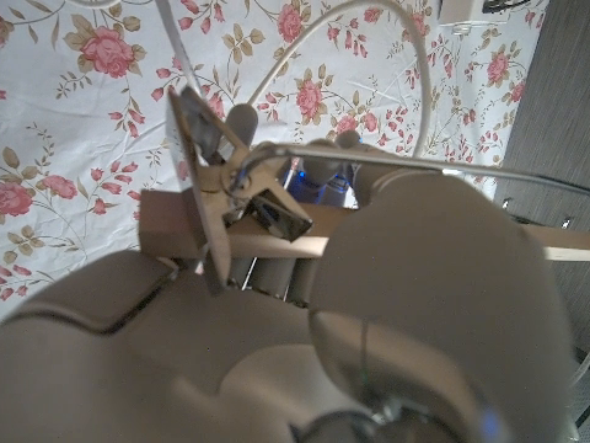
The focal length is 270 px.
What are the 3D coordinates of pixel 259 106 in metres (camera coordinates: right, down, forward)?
(-0.065, -0.193, 0.501)

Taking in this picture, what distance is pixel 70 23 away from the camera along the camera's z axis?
1.123 feet

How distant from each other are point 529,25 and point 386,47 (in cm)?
45.0

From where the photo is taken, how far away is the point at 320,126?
1.880 feet

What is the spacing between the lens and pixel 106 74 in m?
0.378

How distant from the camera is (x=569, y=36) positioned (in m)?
1.455

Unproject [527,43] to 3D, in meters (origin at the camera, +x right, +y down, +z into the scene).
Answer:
(0.604, -0.427, 0.778)

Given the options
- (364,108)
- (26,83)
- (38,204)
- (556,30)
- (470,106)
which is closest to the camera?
(26,83)

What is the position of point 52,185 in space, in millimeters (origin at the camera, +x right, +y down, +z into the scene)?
(-370, -51, 391)

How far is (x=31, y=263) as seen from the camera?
41.5 cm

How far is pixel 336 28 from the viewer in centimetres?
52.4

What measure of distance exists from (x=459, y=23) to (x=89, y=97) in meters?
0.729

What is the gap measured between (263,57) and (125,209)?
0.340 metres

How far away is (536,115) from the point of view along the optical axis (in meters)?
1.613

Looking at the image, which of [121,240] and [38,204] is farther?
[121,240]

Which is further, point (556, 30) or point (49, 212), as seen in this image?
point (556, 30)

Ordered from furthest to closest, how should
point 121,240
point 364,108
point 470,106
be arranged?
point 470,106
point 364,108
point 121,240

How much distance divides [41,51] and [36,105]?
64 mm

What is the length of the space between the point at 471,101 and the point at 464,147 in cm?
11.2

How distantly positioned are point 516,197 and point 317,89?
1.781 metres

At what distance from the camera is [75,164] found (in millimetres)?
396

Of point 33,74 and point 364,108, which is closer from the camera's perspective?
point 33,74

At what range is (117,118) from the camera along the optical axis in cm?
40.2
